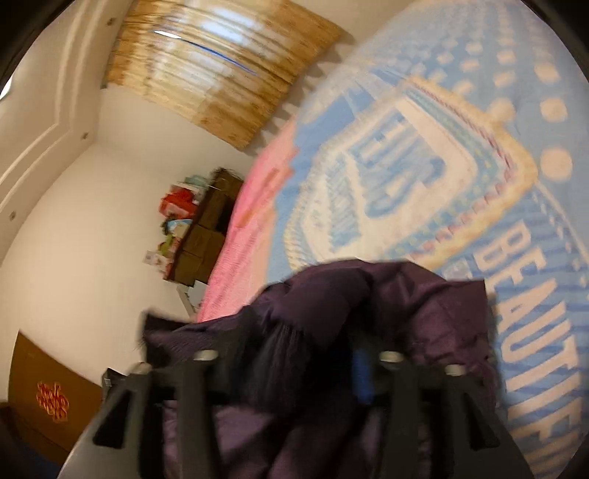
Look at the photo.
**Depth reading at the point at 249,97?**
approximately 60.6 inches

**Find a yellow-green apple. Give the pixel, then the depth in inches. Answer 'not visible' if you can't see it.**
not visible

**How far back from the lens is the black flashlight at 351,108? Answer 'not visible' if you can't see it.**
not visible

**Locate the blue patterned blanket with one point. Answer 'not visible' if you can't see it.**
423,166

